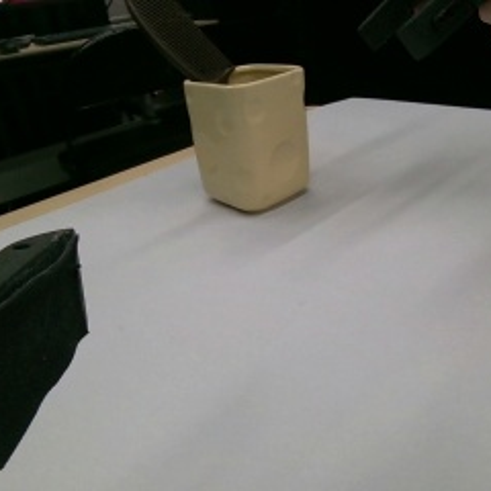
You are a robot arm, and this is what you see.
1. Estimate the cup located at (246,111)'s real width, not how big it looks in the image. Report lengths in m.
0.098
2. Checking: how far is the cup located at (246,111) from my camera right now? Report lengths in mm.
343
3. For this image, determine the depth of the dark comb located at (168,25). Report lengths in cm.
36.0
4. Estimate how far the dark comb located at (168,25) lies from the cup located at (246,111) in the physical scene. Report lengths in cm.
10.1
